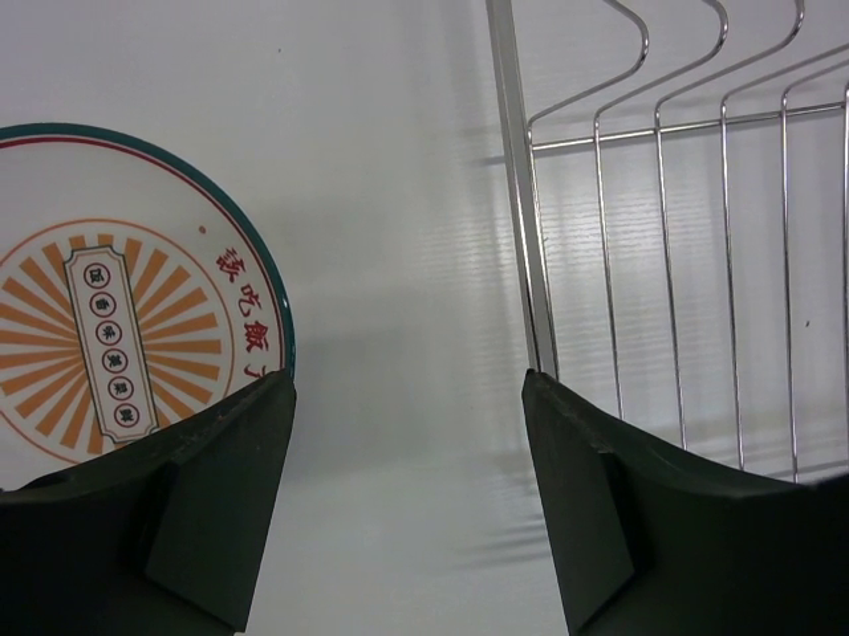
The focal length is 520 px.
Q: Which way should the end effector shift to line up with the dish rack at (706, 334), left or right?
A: right
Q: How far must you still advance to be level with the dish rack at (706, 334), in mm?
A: 87
